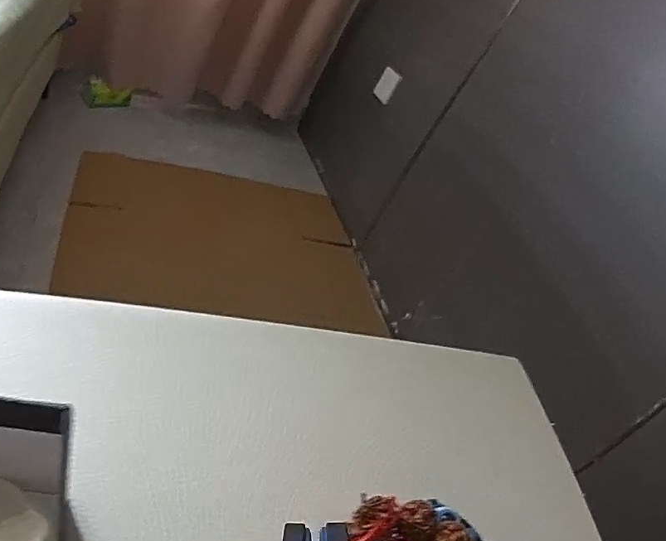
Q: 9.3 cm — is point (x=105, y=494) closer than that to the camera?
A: No
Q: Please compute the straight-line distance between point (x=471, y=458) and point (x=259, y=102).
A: 149.0 cm
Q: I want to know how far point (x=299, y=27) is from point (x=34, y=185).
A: 87.6 cm
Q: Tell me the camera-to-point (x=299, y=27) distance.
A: 141.8 cm
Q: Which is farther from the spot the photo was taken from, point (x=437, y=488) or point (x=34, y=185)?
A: Point (x=34, y=185)
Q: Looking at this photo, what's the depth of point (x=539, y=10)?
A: 84.6 cm
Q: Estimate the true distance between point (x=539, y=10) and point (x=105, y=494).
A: 102.9 cm
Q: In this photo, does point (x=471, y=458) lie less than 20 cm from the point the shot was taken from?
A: No
